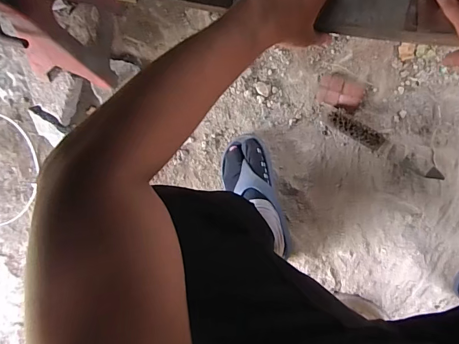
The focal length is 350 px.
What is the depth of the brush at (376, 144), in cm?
62.9
